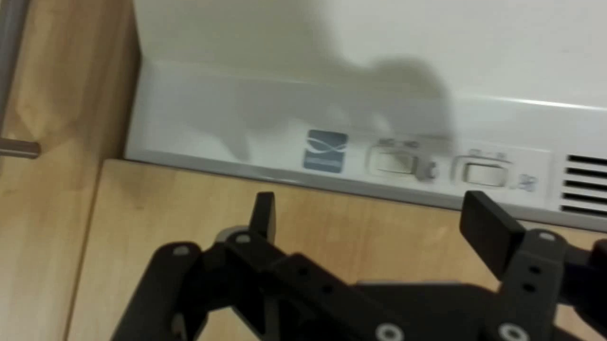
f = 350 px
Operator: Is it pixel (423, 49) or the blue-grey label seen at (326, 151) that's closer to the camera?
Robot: Pixel (423, 49).
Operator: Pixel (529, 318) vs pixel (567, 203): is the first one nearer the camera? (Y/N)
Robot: Y.
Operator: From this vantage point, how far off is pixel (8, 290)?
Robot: ~206mm.
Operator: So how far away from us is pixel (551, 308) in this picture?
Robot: ~78mm.
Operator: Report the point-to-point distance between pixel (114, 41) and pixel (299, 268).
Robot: ~193mm.
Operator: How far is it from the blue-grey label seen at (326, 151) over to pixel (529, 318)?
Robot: ~137mm.
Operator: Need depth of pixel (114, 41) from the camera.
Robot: ~209mm.
